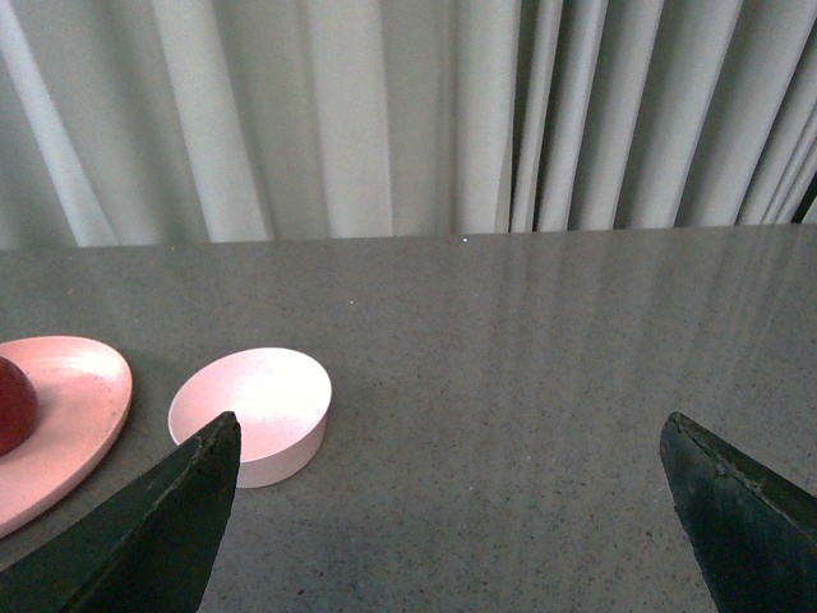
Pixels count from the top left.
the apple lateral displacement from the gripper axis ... 32 centimeters to the left
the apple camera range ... 40 centimeters
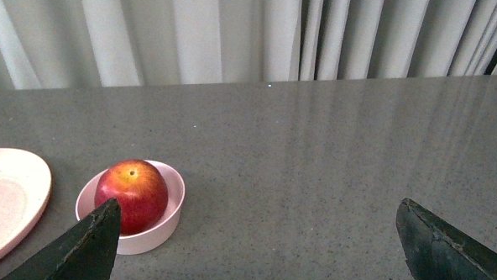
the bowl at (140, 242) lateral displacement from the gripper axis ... 10 centimeters to the left
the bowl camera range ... 35 centimeters
